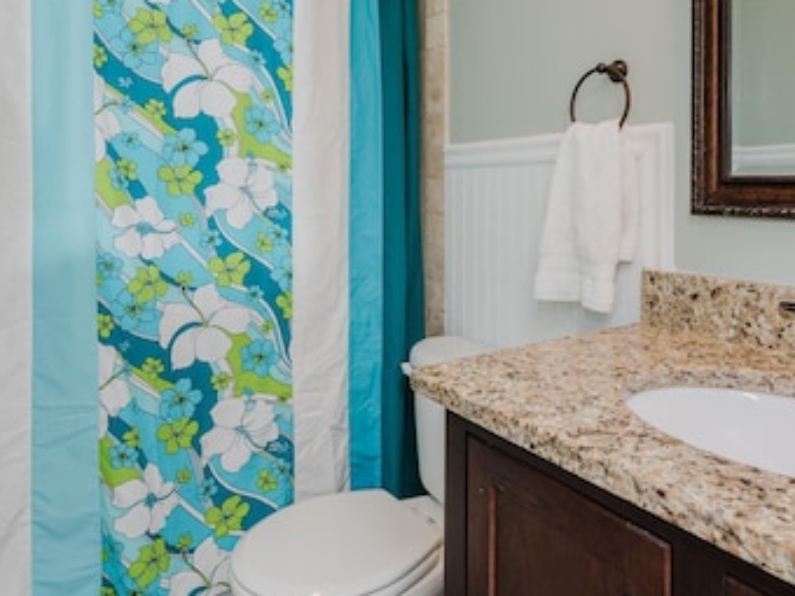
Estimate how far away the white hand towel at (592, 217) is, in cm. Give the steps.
Endpoints: (613, 121), (579, 305)
Actual span ≈ 37.8 cm
Span in pixels = √((613 - 579)² + (305 - 121)²) = 187 px
Focal length ≈ 650 px
Depth = focal length × actual span / span in pixels = 650 × 37.8 / 187 = 131.4 cm
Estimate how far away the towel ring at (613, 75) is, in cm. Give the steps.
Endpoints: (618, 58), (618, 126)
Actual span ≈ 14.0 cm
Span in pixels = 126 - 58 = 68 px
Depth = focal length × actual span / span in pixels = 650 × 14.0 / 68 = 133.8 cm
